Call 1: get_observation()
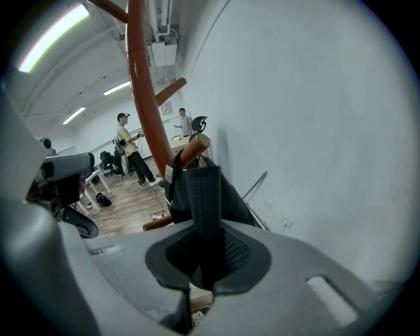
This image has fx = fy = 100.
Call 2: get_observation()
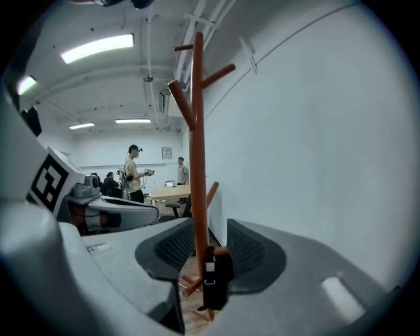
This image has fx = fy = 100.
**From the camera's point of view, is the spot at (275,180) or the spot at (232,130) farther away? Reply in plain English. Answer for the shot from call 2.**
The more distant is the spot at (232,130).

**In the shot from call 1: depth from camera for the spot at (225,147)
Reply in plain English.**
About 4.4 ft from the camera.

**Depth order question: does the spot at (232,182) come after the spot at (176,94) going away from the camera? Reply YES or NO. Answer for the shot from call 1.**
NO

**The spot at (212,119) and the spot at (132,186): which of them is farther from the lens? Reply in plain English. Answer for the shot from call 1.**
That's the spot at (132,186).

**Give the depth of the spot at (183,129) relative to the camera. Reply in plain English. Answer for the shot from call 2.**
It's about 14.4 ft away.

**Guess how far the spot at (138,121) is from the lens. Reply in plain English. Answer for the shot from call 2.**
9.2 ft or so.

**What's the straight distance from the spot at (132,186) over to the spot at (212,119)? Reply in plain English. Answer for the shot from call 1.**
It's about 9.8 ft.

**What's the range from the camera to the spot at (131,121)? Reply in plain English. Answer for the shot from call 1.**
Somewhere near 11.4 ft.

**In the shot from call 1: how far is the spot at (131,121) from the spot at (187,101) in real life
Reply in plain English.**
My estimate is 9.7 ft.

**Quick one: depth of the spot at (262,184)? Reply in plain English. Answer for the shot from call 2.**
Roughly 2.3 ft from the viewpoint.

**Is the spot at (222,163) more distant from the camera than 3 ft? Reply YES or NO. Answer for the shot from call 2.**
YES

